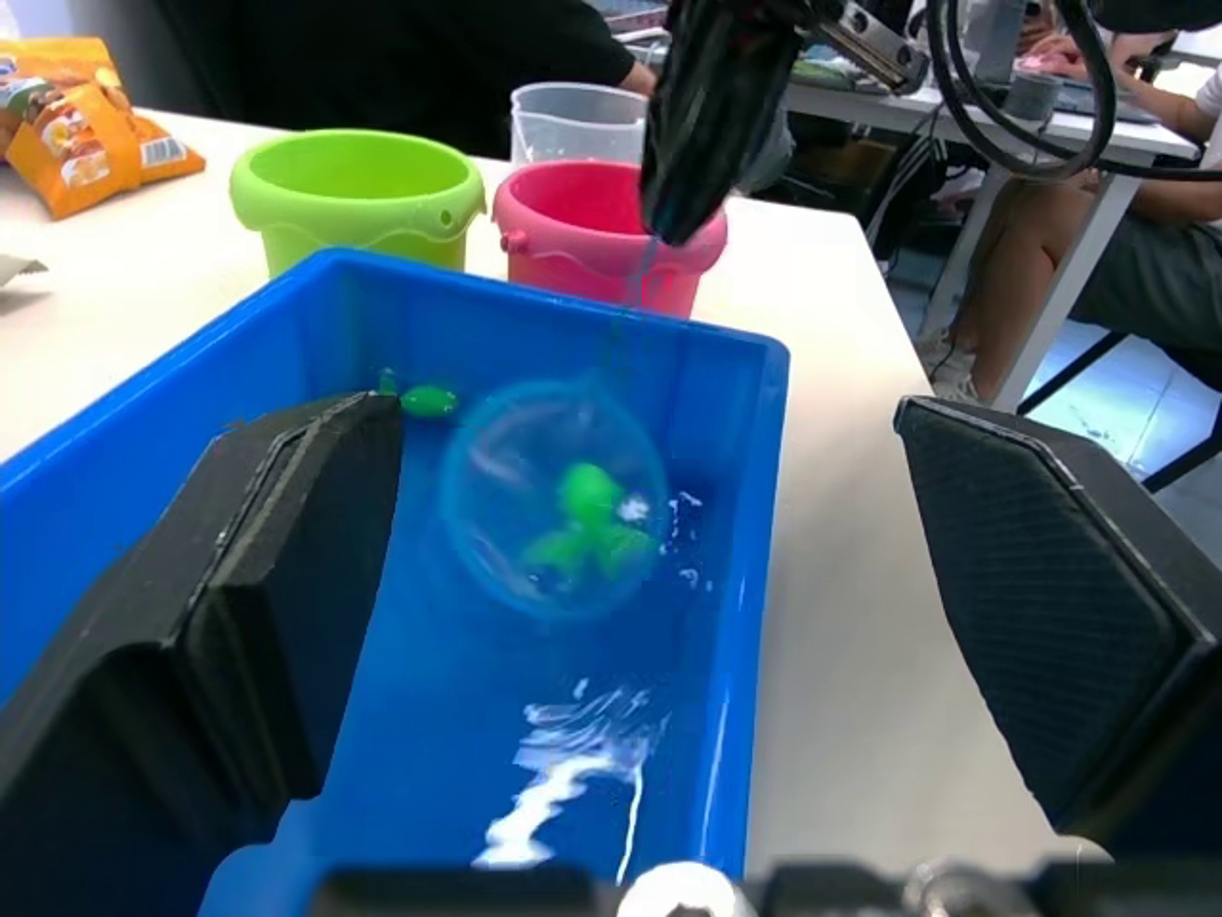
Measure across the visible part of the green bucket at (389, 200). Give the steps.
Physical size ≈ 10.9 cm
Edges: (234, 205), (484, 197)
Size in the image = √((484 - 234)² + (205 - 197)²) = 250 px
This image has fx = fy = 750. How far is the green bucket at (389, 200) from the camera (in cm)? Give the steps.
Distance from the camera = focal length · physical size / size in the image = 750 · 10.9 / 250 = 32.7 cm
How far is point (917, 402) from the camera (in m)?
0.096
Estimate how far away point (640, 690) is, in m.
0.233
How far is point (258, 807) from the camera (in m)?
0.066
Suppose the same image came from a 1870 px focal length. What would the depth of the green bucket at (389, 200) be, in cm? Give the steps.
Distance from the camera = focal length · physical size / size in the image = 1870 · 10.9 / 250 = 81.5 cm
